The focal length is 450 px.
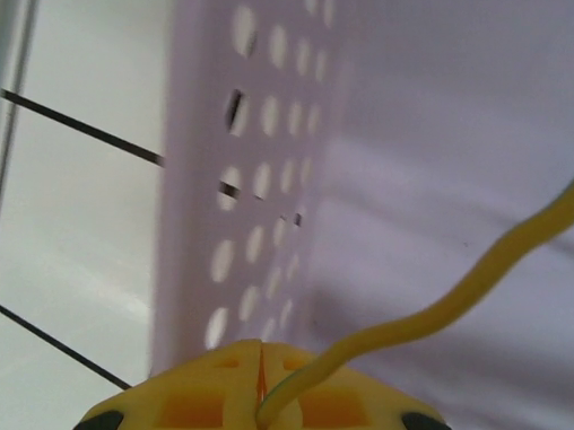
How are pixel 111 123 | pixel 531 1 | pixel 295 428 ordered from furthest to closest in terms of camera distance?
pixel 111 123 → pixel 531 1 → pixel 295 428

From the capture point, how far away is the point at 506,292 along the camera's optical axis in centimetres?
13.8

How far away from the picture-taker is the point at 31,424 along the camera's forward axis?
0.213 meters

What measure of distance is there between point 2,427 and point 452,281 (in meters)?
0.228

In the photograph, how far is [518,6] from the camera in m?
0.124

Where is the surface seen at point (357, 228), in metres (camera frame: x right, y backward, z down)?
(0.023, -0.147, 0.004)

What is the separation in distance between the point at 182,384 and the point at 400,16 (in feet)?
0.383

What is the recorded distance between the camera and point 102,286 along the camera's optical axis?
186mm

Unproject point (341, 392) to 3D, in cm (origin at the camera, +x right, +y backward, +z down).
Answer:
(0.9, -7.3, 2.8)

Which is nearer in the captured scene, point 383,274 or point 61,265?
point 383,274

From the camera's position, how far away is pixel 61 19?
0.171 meters

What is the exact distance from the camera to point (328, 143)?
145 millimetres

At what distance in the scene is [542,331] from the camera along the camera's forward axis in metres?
0.137

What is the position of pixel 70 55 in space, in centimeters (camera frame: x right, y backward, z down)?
(-8.8, -17.2, -6.4)

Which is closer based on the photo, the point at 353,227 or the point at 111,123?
the point at 353,227

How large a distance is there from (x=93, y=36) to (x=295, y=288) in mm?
124

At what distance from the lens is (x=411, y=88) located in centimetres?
13.5

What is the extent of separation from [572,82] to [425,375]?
97 millimetres

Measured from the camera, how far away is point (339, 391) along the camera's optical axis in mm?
73

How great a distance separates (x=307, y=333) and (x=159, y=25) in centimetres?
12.4

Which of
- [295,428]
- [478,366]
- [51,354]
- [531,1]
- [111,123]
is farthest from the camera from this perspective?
[51,354]
